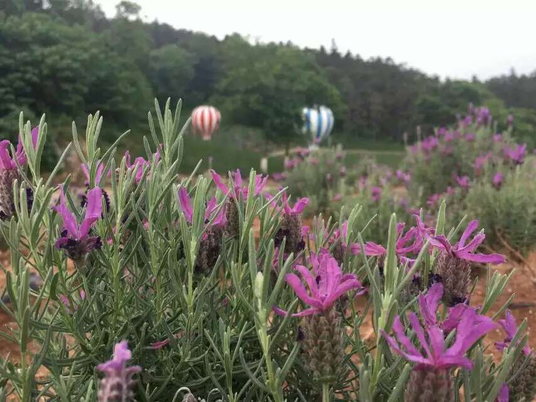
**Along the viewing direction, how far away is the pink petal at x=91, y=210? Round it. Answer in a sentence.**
The pink petal at x=91, y=210 is at a depth of 11 inches.

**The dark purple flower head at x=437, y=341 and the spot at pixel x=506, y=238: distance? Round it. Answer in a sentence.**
distance from the dark purple flower head at x=437, y=341 to the spot at pixel x=506, y=238 is roughly 6 inches

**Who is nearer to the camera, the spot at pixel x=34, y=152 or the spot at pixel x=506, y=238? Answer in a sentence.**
The spot at pixel x=34, y=152 and the spot at pixel x=506, y=238 differ in depth, and the closer of them is the spot at pixel x=34, y=152.

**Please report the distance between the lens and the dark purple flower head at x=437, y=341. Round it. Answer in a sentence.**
The dark purple flower head at x=437, y=341 sits 11 inches from the camera.

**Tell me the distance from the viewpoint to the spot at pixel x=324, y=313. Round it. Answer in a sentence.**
The range from the camera to the spot at pixel x=324, y=313 is 11 inches.

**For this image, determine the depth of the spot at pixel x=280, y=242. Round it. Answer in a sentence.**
In camera coordinates, the spot at pixel x=280, y=242 has a depth of 12 inches.

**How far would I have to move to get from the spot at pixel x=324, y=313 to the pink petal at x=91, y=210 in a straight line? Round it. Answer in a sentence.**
The segment joining the spot at pixel x=324, y=313 and the pink petal at x=91, y=210 has a length of 4 inches.

